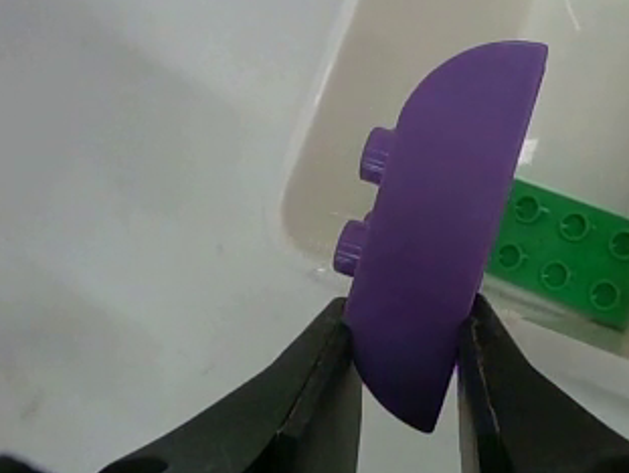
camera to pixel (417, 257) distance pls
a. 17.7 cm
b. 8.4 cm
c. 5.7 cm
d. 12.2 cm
d
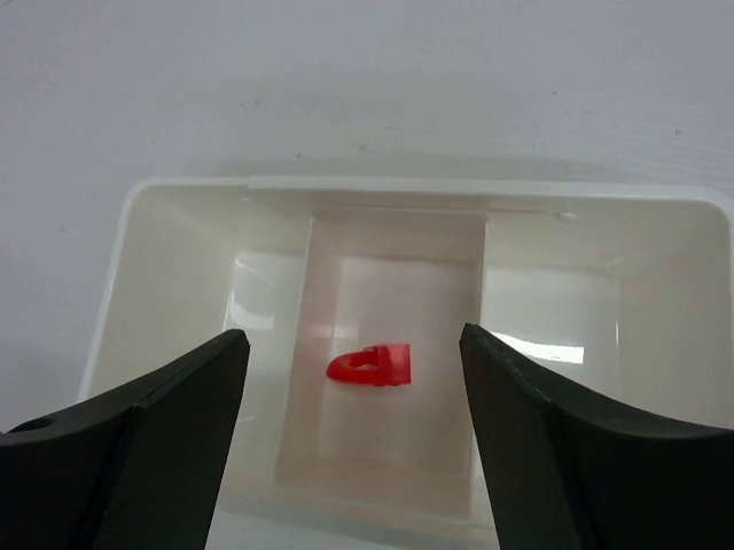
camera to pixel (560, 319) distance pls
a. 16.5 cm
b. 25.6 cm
b
